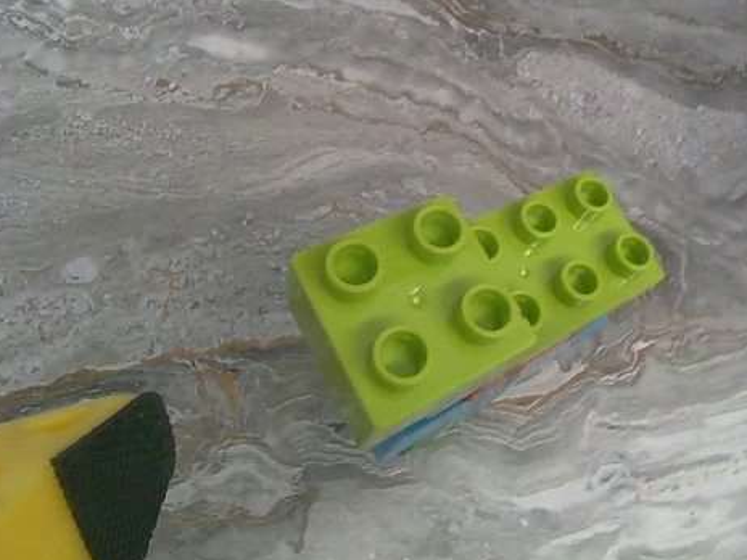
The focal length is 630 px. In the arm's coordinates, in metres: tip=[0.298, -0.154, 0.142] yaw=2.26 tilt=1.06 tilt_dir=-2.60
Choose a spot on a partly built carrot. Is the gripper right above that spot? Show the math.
Partly built carrot: at (477, 298)
Spot straight below the gripper: (364, 527)
Error right in the image ≈ 0.001 m
Error up in the image ≈ 0.022 m
Image right, in the arm's axes = (cos(yaw), sin(yaw)) = (cos(2.26), sin(2.26)) = (-0.636, 0.772)
Image up, in the arm's axes = (-sin(yaw), cos(yaw)) = (-0.772, -0.636)
Move = error right × image right + error up × image up = 0.001 × (-0.636, 0.772) + 0.022 × (-0.772, -0.636) = (-0.018, -0.013) m
New position = tip + move = (0.298, -0.154) + (-0.018, -0.013) = (0.280, -0.167) m
Length of the move = √((-0.018)² + (-0.013)²) = 0.022 m
Lined up (within 0.02 m)? 0.022 ≥ 0.02, so no
